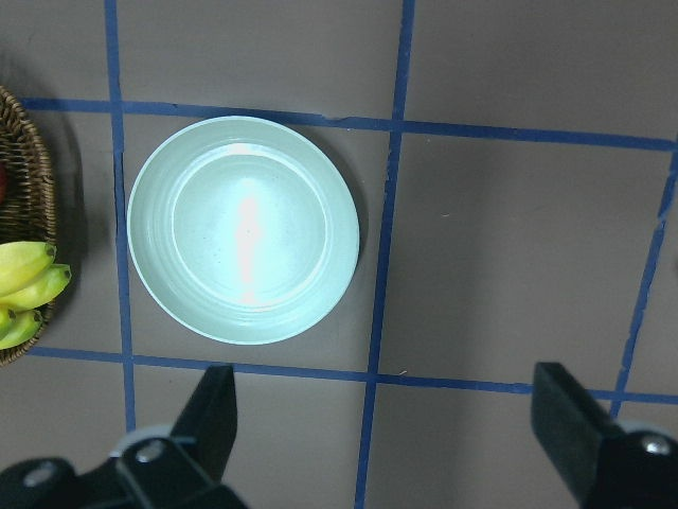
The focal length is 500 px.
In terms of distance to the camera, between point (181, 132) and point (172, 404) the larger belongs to point (172, 404).
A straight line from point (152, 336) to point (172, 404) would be 74 mm long.
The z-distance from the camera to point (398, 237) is 437 mm.
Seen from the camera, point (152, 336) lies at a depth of 469 mm.
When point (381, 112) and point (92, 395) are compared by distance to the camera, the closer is point (381, 112).
